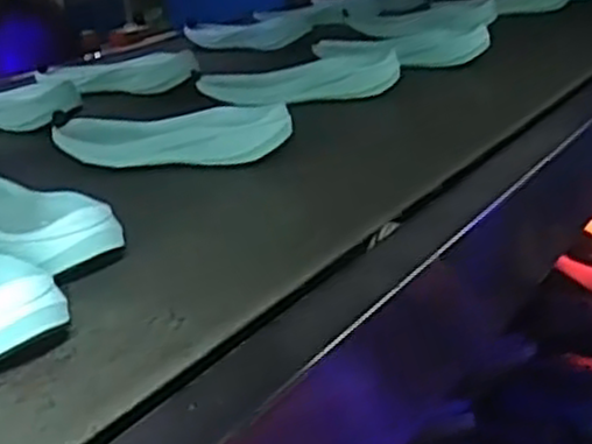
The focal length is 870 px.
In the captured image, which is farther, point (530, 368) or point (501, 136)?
point (530, 368)

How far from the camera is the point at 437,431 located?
3.101 ft

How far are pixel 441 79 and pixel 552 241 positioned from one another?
25.64 inches

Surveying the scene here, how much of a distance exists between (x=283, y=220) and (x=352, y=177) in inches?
4.52

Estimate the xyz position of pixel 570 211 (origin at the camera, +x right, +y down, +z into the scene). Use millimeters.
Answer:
(477, -18, 1522)

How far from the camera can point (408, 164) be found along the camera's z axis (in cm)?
71.2

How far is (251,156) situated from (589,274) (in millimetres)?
939

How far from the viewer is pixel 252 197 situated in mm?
654

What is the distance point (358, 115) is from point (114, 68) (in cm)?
35.4

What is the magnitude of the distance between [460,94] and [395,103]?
0.070 meters

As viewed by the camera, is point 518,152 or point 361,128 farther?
point 361,128

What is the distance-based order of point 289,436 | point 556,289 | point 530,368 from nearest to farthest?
1. point 289,436
2. point 530,368
3. point 556,289

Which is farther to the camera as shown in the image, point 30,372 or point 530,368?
point 530,368

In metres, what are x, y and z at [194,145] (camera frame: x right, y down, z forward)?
(-0.084, -0.063, 0.709)

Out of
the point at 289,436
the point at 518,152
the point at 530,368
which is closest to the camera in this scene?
the point at 518,152

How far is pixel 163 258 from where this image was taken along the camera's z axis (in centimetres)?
54.7

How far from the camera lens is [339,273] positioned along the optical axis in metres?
0.480

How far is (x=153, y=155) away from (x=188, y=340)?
0.314 metres

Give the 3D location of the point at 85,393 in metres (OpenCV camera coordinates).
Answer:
(-0.097, 0.079, 0.396)

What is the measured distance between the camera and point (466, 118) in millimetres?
837

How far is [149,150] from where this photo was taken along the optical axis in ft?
2.365

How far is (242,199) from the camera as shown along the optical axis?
0.651m

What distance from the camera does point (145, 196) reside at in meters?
0.666
